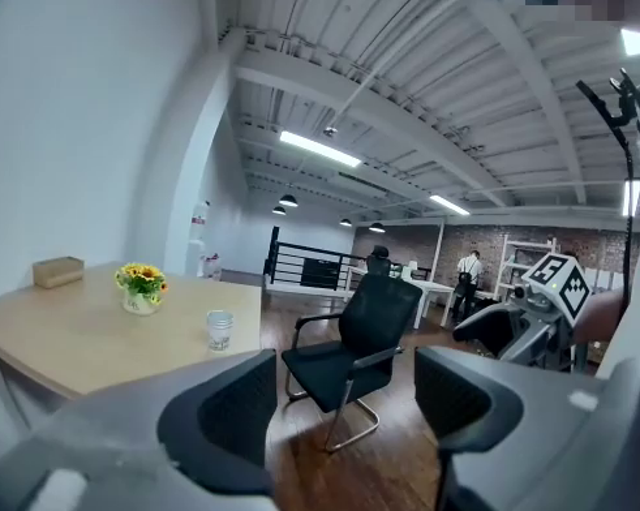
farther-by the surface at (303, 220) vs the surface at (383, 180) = 1.12 m.
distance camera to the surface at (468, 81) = 1.17 m.
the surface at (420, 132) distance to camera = 1.97 m.
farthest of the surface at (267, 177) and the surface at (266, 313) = The surface at (267, 177).
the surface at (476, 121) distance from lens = 1.61 m.
